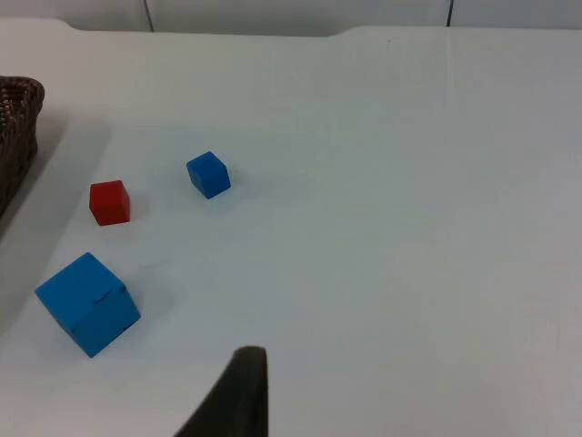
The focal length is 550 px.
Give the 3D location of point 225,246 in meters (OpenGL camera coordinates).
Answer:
(-0.058, -0.011, -0.502)

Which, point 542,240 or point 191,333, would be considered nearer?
point 191,333

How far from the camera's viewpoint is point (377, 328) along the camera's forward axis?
17.23 inches

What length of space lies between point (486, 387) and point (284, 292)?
0.170 metres

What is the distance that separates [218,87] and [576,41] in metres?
0.437

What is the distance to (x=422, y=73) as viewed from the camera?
65.7cm

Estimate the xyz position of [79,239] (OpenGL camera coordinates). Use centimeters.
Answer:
(-19.5, -0.5, -51.7)

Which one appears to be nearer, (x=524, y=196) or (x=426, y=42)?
(x=524, y=196)

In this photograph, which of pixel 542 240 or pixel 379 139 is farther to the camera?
pixel 379 139

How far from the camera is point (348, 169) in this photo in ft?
1.829

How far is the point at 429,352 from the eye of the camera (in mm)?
422

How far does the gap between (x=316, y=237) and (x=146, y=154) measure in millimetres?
215

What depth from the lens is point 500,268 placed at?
46.9cm

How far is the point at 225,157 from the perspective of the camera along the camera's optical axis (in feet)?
1.907

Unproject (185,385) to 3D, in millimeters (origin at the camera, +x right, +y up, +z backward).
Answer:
(-78, -113, -416)

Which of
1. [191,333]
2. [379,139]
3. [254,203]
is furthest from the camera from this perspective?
[379,139]

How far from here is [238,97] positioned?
647mm

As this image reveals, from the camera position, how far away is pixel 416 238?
1.622 feet

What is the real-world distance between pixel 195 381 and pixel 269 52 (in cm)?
44.8

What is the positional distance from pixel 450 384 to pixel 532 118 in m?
0.329

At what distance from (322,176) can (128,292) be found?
217 millimetres

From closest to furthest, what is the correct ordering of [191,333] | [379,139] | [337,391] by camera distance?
1. [337,391]
2. [191,333]
3. [379,139]

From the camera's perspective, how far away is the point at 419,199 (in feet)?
1.723
